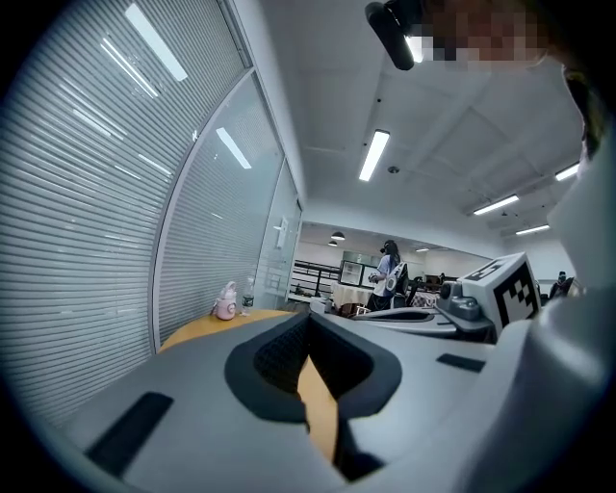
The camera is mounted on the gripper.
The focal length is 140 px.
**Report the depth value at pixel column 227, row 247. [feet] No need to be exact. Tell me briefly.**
It's 3 ft away.

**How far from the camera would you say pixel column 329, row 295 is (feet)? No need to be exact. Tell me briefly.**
12 ft or so.

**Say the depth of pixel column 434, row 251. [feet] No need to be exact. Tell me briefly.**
Around 16 ft.

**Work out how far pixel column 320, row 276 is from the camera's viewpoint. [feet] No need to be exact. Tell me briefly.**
The depth is 12 ft.

